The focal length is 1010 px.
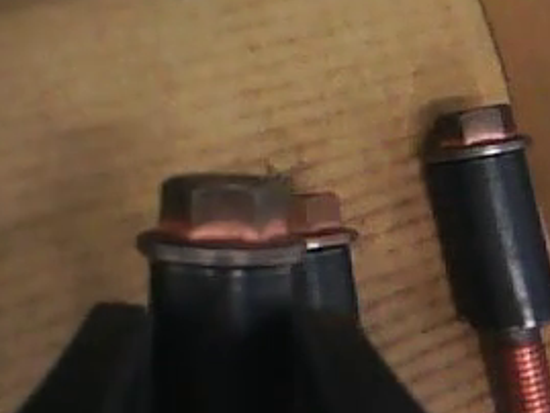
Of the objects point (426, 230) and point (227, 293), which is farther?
point (426, 230)

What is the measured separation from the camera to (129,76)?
17.4cm

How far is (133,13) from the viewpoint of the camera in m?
0.175

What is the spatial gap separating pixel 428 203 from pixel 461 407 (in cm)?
4.0

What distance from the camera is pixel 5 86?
16.2 cm

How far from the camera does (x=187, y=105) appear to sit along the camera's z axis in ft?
0.589

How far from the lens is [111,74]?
172 mm

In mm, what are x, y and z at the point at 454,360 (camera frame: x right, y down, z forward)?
(35, 30, 206)

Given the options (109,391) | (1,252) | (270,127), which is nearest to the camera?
(109,391)

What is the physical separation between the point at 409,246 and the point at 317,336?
0.097 meters

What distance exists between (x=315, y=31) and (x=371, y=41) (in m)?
0.013

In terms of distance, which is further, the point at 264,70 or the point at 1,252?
the point at 264,70

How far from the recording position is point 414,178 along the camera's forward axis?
0.205 metres

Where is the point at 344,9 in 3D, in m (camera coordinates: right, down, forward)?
(0.014, -0.039, 0.200)

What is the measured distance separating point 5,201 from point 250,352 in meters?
0.066

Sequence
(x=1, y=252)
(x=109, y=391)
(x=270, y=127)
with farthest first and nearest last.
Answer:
(x=270, y=127) → (x=1, y=252) → (x=109, y=391)

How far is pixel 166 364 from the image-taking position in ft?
0.365

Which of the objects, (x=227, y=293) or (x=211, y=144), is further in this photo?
(x=211, y=144)

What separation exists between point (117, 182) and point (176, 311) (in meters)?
0.064

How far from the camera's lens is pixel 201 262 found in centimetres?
11.0

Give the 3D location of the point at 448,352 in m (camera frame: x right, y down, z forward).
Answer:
(0.034, 0.028, 0.206)

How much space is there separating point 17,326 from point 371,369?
77 millimetres

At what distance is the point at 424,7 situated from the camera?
21.0 cm
